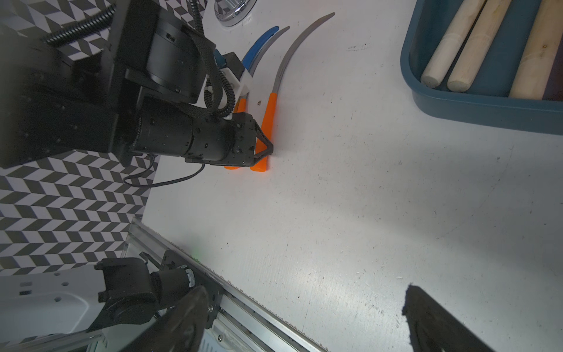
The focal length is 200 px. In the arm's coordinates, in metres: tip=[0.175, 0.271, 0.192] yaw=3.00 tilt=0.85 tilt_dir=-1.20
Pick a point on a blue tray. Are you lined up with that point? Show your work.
Blue tray: at (481, 106)
Spot straight below the gripper: (364, 256)
Gap right in the image ≈ 0.118 m
Gap up in the image ≈ 0.125 m
Image right, in the arm's axes = (cos(yaw), sin(yaw)) = (cos(3.00), sin(3.00)) = (-0.990, 0.141)
Image up, in the arm's axes = (-sin(yaw), cos(yaw)) = (-0.141, -0.990)
Move = gap right * image right + gap up * image up = 0.118 * (-0.990, 0.141) + 0.125 * (-0.141, -0.990) = (-0.134, -0.107) m
New position = tip + move = (0.175, 0.271) + (-0.134, -0.107) = (0.041, 0.164) m
Distance to move = sqrt((-0.134)^2 + (-0.107)^2) = 0.171 m
Lined up (within 0.02 m)? 0.171 >= 0.02, so no
